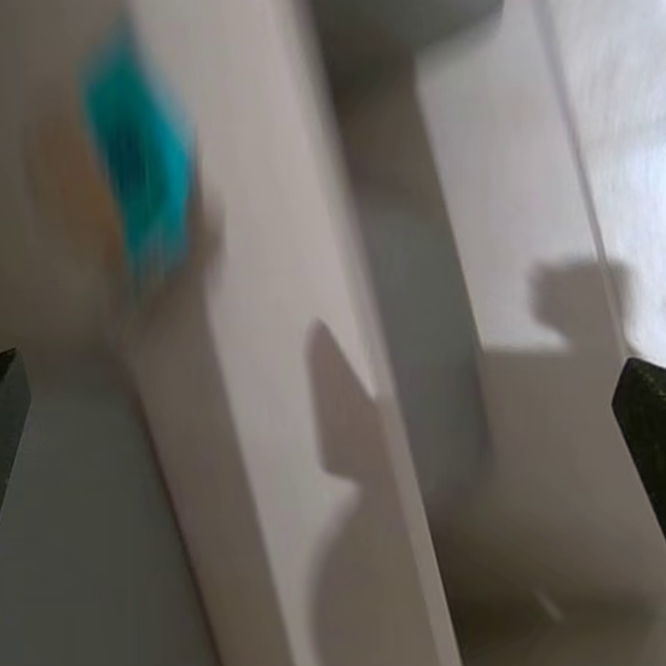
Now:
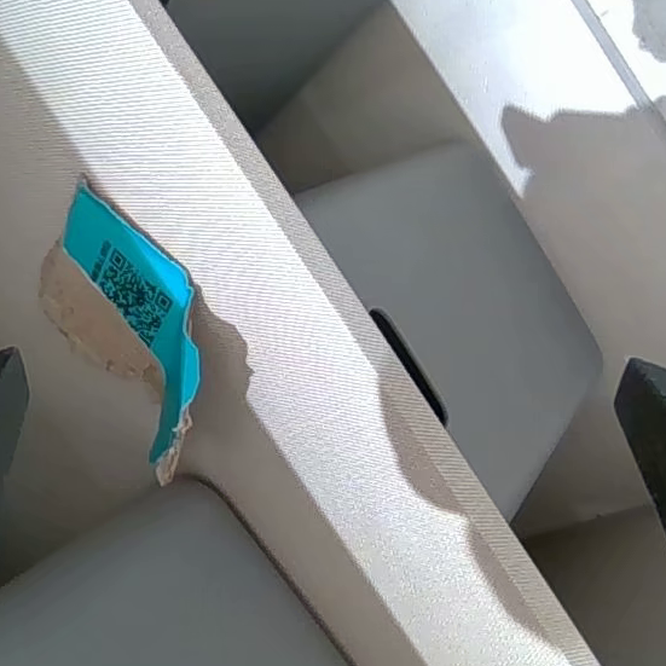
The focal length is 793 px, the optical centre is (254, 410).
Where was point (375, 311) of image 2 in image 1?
hidden
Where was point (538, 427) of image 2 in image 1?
[426, 476]
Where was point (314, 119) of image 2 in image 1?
hidden
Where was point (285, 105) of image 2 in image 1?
hidden
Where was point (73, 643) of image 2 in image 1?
out of view
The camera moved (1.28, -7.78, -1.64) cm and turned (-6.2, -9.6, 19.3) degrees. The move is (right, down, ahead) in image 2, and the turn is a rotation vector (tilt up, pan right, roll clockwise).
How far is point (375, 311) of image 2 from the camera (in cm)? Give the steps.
In image 1: hidden, so can't triangulate
Depth by eye ~ 46.1 cm
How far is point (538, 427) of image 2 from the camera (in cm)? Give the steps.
In image 1: (426, 476)
Lens distortion: small
With the camera's turn undone = (426, 476) rotated by (6.2, 9.6, -19.3) degrees = (568, 306)
Disparity in y = 306 - 427 = -121 px
Pixels from centre = 306 - 410 = -104 px
Depth = (focal length * move down - pixels from centre * move ahead) / disparity = (793 * (-7.78) - (-104) * (-1.64)) / (-121) = (-6169.54 - 170.56) / (-121) = -6340.1 / (-121) = 52.4 cm
